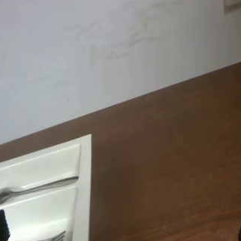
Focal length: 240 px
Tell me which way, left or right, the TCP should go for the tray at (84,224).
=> left
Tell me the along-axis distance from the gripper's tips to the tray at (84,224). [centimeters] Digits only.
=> 12.6
